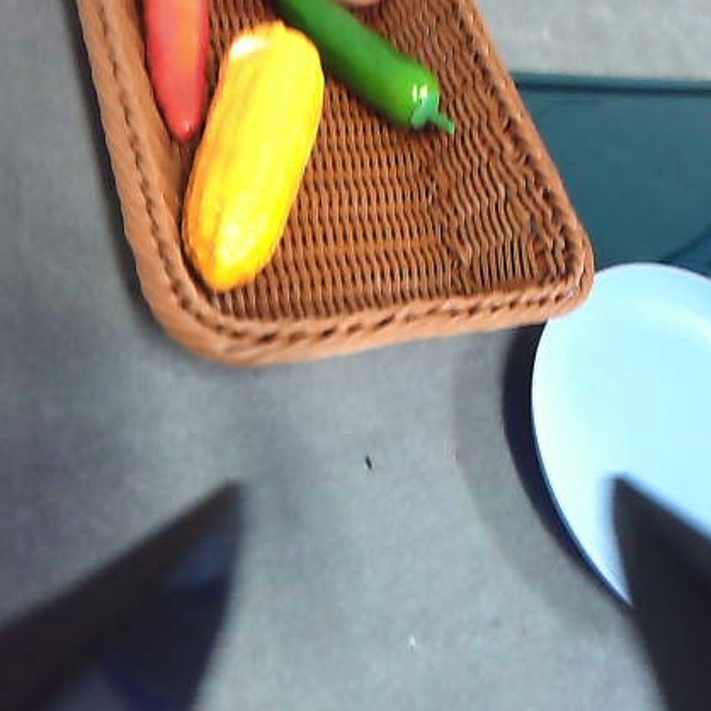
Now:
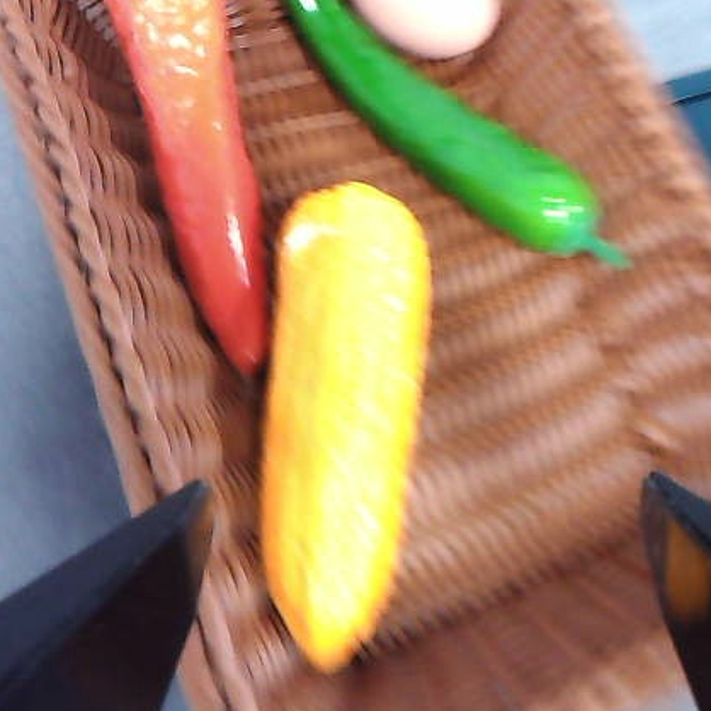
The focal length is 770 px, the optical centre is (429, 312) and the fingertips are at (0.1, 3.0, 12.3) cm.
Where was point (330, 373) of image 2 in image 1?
[253, 113]
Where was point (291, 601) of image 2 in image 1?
[205, 236]
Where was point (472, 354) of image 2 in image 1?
[344, 179]
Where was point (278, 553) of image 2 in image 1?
[200, 207]
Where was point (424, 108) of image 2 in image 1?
[334, 17]
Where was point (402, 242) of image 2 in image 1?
[312, 64]
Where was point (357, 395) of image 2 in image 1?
[269, 128]
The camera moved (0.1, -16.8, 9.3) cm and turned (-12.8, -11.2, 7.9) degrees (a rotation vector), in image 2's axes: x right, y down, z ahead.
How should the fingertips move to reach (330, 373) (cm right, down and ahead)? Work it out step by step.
Match in image 1: (253, 113)
Lens distortion: small
Corrected for the turn = (253, 113) rotated by (12.8, 11.2, -7.9) degrees = (359, -58)
Disparity in y = -58 - 373 = -431 px
Pixels from centre = -58 - 312 = -370 px
Depth = (focal length · move down - pixels from centre · move ahead) / disparity = (770 · (-16.8) - (-370) · 9.3) / (-431) = (-12936 - (-3441)) / (-431) = -9495 / (-431) = 22.0 cm
Right of the camera = (x - centre x) · depth / focal length = (330 - 429) · 22.0 / 770 = -2.8 cm
Down from the camera = (y - centre y) · depth / focal length = (373 - 312) · 22.0 / 770 = 1.7 cm
Offset = (right, down, depth) - fingertips = (-2.8, 1.7, 22.0) - (0.1, 3.0, 12.3) = (-2.9, -1.3, 9.7) cm
Between the fingers? no
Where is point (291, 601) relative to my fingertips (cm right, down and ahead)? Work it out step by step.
Match in image 1: (205, 236)
Lens distortion: small
Corrected for the turn = (205, 236) rotated by (12.8, 11.2, -7.9) degrees = (335, 84)
Disparity in y = 84 - 601 = -517 px
Pixels from centre = 84 - 312 = -228 px
Depth = (focal length · move down - pixels from centre · move ahead) / disparity = (770 · (-16.8) - (-228) · 9.3) / (-517) = (-12936 - (-2120.4)) / (-517) = -10815.6 / (-517) = 20.9 cm
Right of the camera = (x - centre x) · depth / focal length = (291 - 429) · 20.9 / 770 = -3.7 cm
Down from the camera = (y - centre y) · depth / focal length = (601 - 312) · 20.9 / 770 = 7.8 cm
Offset = (right, down, depth) - fingertips = (-3.7, 7.8, 20.9) - (0.1, 3.0, 12.3) = (-3.8, 4.8, 8.6) cm
Between the fingers? no
